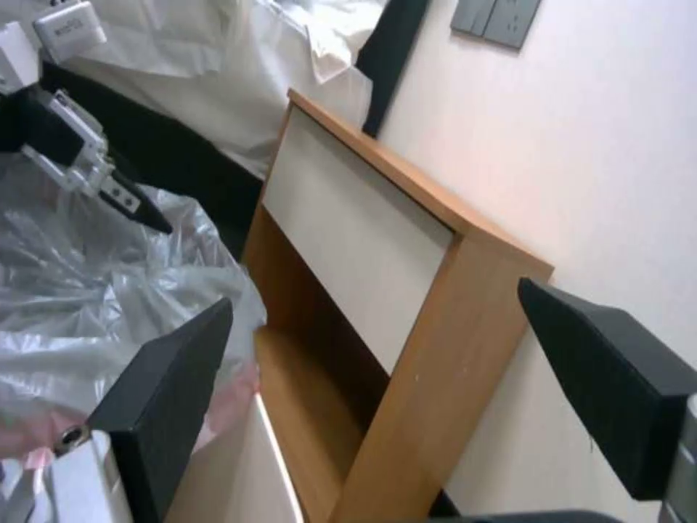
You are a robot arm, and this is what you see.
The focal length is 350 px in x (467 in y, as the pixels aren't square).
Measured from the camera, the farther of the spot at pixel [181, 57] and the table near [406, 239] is the spot at pixel [181, 57].
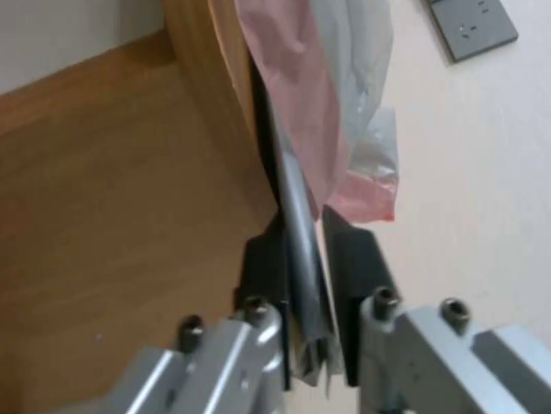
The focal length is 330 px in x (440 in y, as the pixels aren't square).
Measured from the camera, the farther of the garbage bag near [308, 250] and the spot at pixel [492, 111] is the spot at pixel [492, 111].
